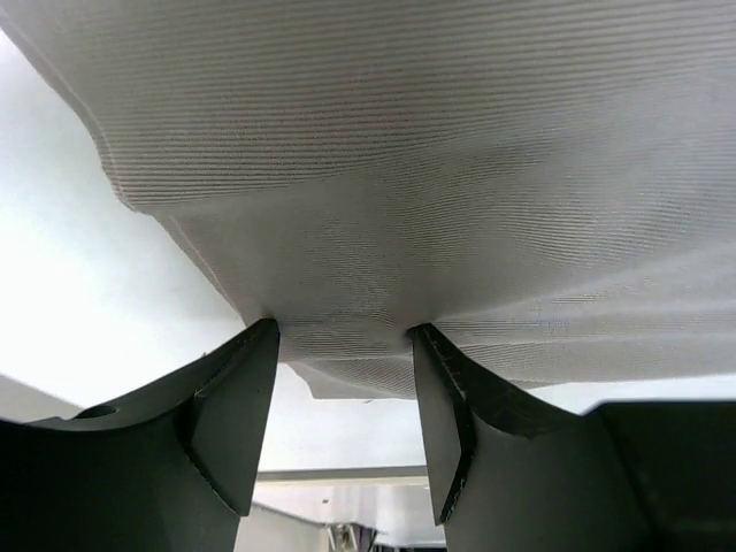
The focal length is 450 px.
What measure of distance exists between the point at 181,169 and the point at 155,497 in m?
0.064

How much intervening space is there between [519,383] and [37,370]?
0.210 meters

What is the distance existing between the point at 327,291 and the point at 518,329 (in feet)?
0.214

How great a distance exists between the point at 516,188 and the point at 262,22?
0.061 metres

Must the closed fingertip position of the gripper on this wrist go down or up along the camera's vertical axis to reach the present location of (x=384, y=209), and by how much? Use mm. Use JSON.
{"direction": "up", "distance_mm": 33}

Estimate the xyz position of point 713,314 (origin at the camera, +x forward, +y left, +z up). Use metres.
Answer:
(0.138, -0.110, -0.011)

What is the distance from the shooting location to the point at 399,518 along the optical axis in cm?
51.4

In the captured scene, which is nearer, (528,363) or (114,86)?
(114,86)

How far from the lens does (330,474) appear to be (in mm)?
351

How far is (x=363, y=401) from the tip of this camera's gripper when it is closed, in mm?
78

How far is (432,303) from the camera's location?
134 mm

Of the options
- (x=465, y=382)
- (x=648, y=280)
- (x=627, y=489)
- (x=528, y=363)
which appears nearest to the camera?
(x=627, y=489)

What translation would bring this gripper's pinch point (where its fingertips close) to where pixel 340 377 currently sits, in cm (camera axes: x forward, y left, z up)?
(2.7, 0.2, -2.1)

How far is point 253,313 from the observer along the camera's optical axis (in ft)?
0.472

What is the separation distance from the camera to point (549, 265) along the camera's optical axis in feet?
0.387

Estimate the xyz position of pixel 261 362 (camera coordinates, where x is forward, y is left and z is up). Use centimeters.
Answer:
(12.8, 2.8, -2.3)

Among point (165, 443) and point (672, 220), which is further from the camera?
point (672, 220)

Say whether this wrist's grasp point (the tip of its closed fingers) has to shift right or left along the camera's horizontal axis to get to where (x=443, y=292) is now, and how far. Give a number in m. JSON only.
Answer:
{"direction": "right", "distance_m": 0.029}

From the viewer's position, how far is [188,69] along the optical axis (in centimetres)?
7.9

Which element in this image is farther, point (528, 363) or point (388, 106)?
point (528, 363)

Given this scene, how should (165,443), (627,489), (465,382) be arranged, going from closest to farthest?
(627,489) < (165,443) < (465,382)

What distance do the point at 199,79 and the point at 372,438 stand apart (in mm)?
231

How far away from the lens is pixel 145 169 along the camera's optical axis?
0.097 metres

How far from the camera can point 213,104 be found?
0.278 feet

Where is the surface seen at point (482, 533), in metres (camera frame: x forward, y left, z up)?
(0.072, -0.020, -0.041)

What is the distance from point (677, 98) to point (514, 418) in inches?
2.53

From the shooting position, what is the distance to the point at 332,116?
0.086 m
